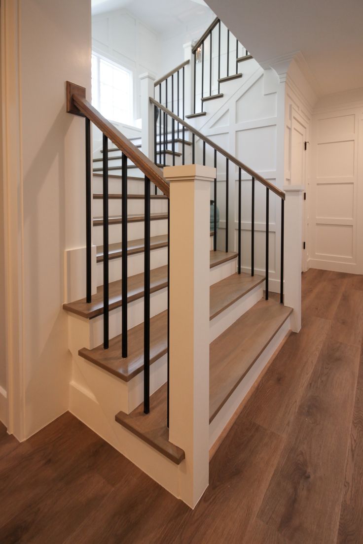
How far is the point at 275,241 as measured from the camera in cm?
321

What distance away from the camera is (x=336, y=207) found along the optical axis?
14.2ft

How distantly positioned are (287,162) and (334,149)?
57.9 inches

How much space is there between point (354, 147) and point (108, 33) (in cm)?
413

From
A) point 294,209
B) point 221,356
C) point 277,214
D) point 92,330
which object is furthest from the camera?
point 277,214

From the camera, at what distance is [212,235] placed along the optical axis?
3.02 metres

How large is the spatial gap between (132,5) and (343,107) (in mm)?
3815

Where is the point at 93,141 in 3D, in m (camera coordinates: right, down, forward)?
(-1.28, -1.90, 4.57)

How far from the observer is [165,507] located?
1.06 meters

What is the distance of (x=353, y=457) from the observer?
49.8 inches

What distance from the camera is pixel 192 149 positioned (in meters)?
3.76

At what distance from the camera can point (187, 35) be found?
5613 mm

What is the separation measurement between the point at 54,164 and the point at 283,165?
2443 millimetres

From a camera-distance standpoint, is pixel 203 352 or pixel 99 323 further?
pixel 99 323

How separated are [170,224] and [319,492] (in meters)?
1.07

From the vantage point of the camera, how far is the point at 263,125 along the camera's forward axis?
3.16m

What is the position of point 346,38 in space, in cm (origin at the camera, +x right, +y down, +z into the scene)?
(142, -202, 270)

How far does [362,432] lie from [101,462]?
1.14 metres

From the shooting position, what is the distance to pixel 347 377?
183 centimetres

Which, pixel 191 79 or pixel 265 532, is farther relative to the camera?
pixel 191 79

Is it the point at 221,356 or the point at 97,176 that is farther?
the point at 97,176

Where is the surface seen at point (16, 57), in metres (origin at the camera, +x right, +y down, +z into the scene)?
(-0.61, -0.80, 1.17)

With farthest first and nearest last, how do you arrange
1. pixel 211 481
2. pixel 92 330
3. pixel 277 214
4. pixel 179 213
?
pixel 277 214 → pixel 92 330 → pixel 211 481 → pixel 179 213
